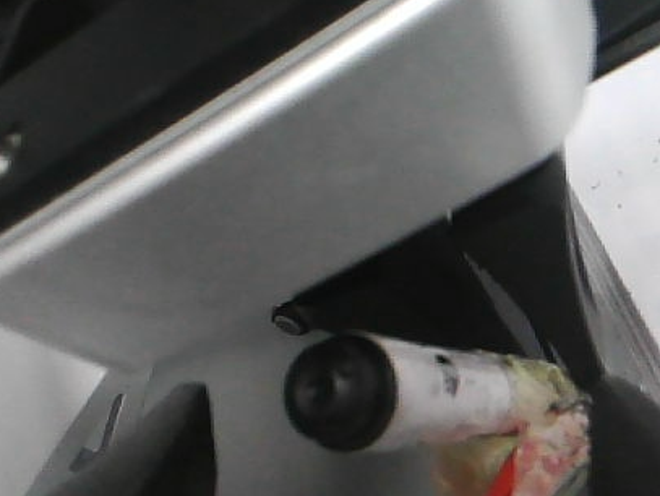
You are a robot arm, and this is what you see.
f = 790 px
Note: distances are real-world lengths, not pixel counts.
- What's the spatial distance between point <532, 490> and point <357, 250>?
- 8.3 cm
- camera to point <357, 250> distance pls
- 8.1 cm
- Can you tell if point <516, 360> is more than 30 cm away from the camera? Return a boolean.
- False
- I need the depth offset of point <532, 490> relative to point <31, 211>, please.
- 7.1 cm
